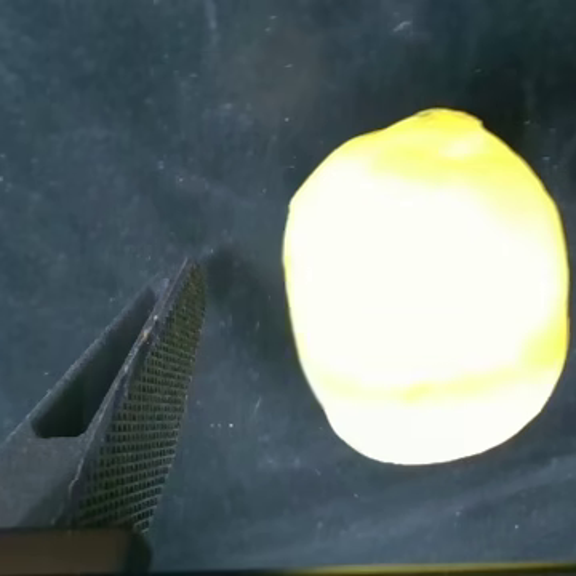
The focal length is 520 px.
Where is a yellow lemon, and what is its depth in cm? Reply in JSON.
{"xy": [428, 255], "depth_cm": 9.3}
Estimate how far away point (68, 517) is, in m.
0.07
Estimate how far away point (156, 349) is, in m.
0.10
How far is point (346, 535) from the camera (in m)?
0.20
